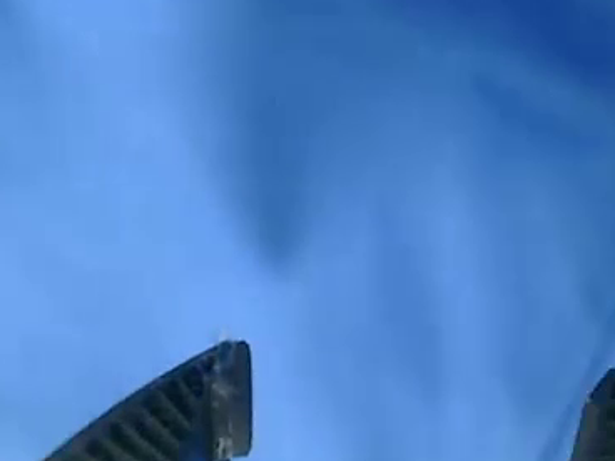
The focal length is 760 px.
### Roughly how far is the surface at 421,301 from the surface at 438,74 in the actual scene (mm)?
I get 44 mm.

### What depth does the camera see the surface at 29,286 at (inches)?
It's 6.3 in away.

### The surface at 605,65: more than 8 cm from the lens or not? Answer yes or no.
yes

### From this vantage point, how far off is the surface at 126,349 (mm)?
About 160 mm.

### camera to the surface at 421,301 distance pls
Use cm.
That's 15.1 cm.

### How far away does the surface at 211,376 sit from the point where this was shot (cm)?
About 12.4 cm.

